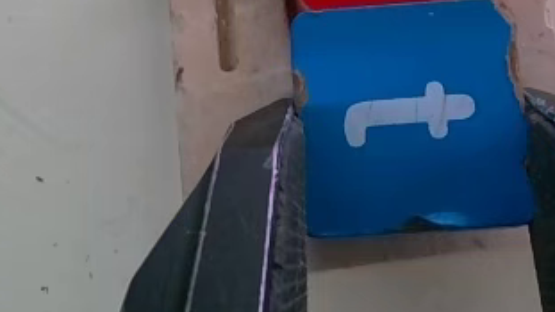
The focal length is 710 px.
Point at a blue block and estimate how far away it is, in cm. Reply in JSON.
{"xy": [409, 100], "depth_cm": 9.6}
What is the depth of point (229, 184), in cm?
7.4
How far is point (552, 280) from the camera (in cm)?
8.3
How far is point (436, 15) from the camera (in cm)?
9.9
